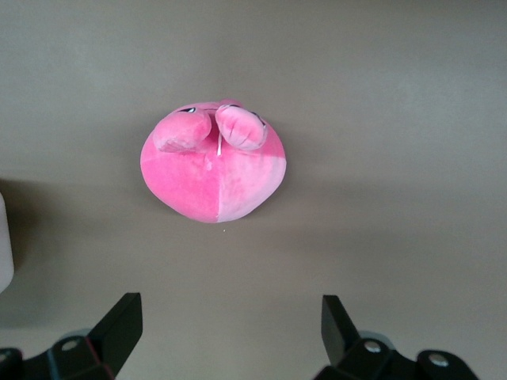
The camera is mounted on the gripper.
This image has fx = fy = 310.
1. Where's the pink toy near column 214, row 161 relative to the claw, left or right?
Left
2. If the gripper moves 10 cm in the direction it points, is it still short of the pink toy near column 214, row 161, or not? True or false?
True
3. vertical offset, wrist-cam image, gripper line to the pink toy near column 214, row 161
7.1 cm up
